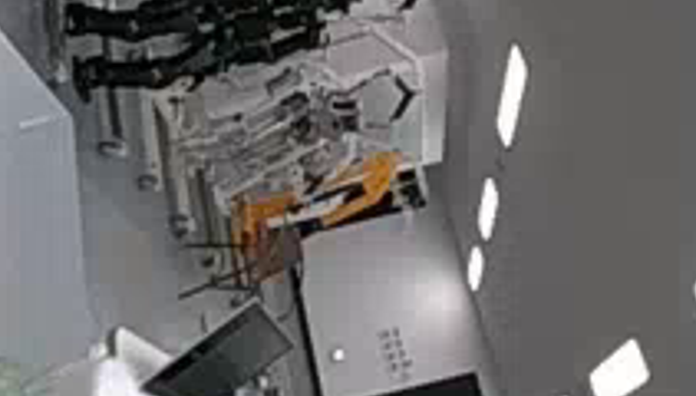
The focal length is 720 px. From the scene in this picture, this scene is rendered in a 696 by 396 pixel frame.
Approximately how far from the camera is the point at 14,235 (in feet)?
1.620

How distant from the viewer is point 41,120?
1.688ft

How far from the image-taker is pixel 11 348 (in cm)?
46.8

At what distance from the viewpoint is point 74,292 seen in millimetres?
479

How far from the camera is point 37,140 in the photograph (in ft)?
1.703

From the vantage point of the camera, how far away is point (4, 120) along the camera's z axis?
0.508 m

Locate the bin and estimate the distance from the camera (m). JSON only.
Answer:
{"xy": [11, 179], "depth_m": 0.508}

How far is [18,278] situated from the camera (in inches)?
19.04

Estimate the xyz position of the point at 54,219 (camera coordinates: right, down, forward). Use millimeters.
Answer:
(-207, 15, 498)

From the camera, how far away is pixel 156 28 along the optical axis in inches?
123.19
